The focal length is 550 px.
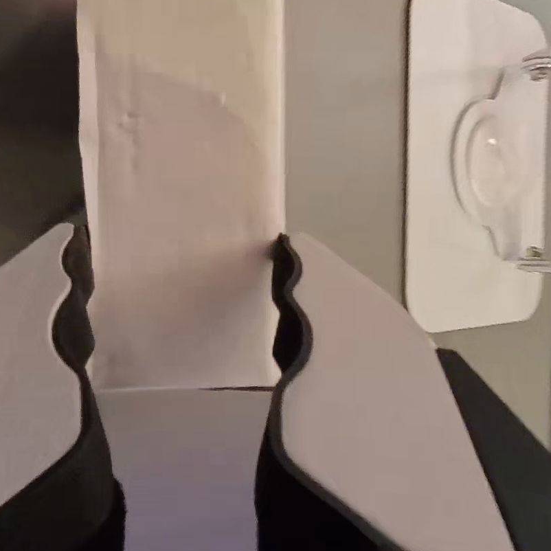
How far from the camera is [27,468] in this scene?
6.5 centimetres

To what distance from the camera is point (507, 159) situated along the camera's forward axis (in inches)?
16.57

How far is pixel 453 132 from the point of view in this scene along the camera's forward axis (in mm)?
390

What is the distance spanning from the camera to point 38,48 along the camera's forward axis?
0.675 feet
